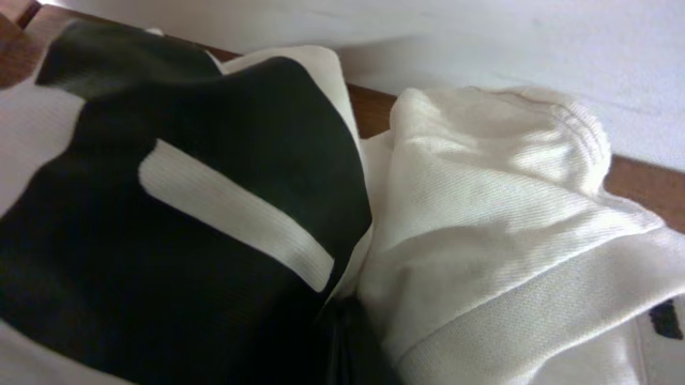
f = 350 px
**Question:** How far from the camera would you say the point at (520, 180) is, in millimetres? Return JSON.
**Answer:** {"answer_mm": 96}

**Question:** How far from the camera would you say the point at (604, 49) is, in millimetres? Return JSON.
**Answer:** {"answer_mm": 144}

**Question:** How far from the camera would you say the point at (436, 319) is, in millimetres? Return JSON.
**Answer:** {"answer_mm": 88}

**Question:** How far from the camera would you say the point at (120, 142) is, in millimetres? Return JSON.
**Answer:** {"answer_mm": 81}

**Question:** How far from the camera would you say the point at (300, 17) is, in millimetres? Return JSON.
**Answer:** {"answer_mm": 190}

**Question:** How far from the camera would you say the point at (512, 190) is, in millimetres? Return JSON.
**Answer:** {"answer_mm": 95}

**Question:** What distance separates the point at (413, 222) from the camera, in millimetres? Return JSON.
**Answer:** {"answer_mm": 98}

